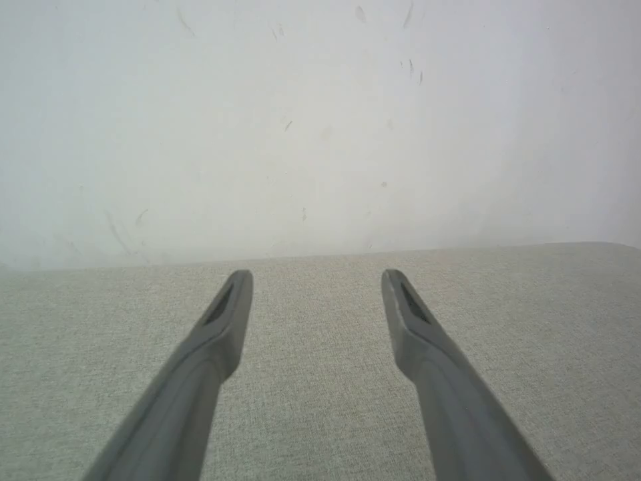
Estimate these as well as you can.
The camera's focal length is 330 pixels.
From the viewpoint of this shot, is the spot at pixel 219,51 under 60 centimetres away? Reply YES or NO.
Answer:
YES
What is the distance between the camera and the spot at pixel 104,368? Roughly is fine.
Answer:
Around 22 centimetres
So how far away from us is the spot at pixel 172,237 in this picture? Roughly is fine.
Answer:
Around 47 centimetres
Please report the distance between the lens and the white wall near 303,120. Roughly is fine.
Answer:
Around 43 centimetres
What's the z-distance of the spot at pixel 163,302 from the camera? Roughly is fine.
Answer:
Around 29 centimetres
Which of these is closer to the viewer: the spot at pixel 125,314 or the spot at pixel 282,349?
Answer:
The spot at pixel 282,349
How far does the spot at pixel 596,190 lie from the point of view of this shot? Roughly is fine.
Answer:
Around 65 centimetres
Estimate the true distance between the spot at pixel 125,314 and the white wall near 303,120. Roughly is fine.
Answer:
Around 30 centimetres
